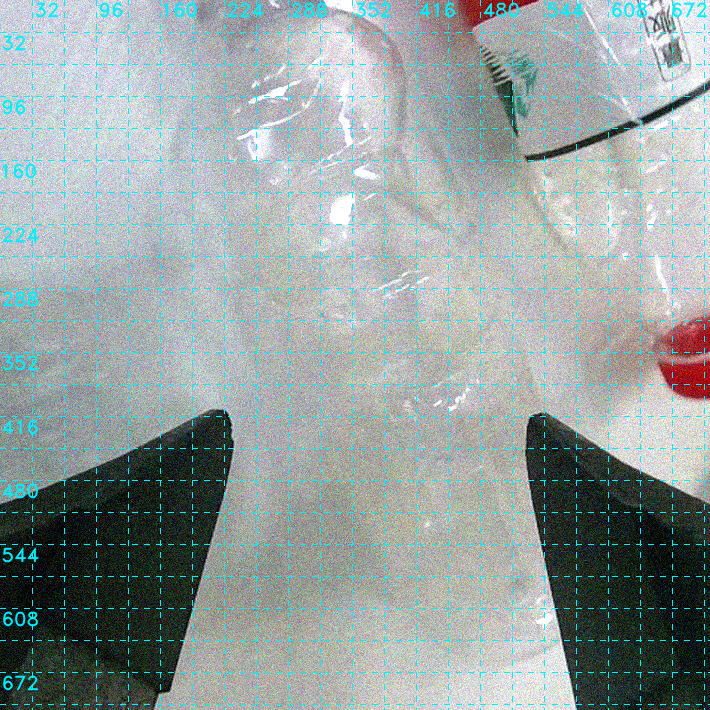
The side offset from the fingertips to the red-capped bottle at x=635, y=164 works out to 7.1 centimeters to the right.
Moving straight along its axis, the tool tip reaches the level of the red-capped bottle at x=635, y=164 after 6.0 centimeters.
